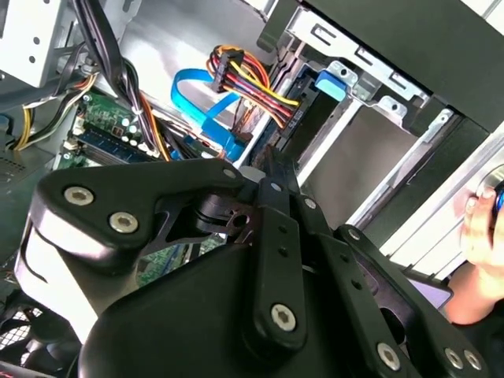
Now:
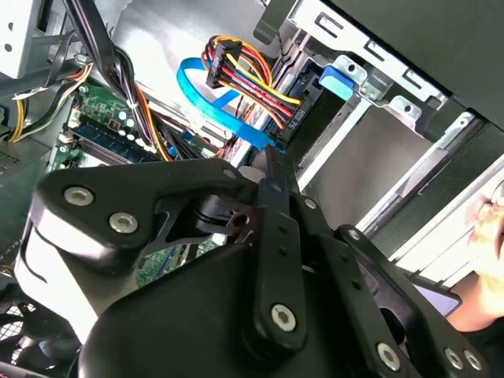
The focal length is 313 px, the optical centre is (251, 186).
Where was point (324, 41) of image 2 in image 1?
[319, 48]
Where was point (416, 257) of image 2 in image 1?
[409, 251]
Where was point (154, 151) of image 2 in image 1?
[157, 155]
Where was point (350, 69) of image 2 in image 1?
[343, 73]
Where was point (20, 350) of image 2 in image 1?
[28, 354]
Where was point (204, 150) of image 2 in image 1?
[204, 153]
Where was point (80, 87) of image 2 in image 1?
[84, 96]
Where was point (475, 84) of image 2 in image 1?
[452, 84]
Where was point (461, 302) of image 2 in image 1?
[453, 294]
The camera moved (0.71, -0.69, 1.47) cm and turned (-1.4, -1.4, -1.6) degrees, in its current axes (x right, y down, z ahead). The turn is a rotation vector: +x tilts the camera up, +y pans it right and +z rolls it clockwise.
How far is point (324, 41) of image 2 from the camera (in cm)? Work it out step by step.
In image 1: (319, 48)
Lens distortion: small
Without the rotation = (319, 48) rotated by (1.4, 1.4, 1.6) degrees = (332, 40)
Parallax in x = 332 - 324 = 8 px, too small to triangulate
Depth by eye ≈ 13.2 cm
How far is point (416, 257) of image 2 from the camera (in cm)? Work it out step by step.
In image 1: (409, 251)
Lens distortion: small
Without the rotation = (409, 251) rotated by (1.4, 1.4, 1.6) degrees = (416, 248)
Parallax in y = 248 - 257 = -9 px, too small to triangulate
Depth by eye ≈ 40.1 cm
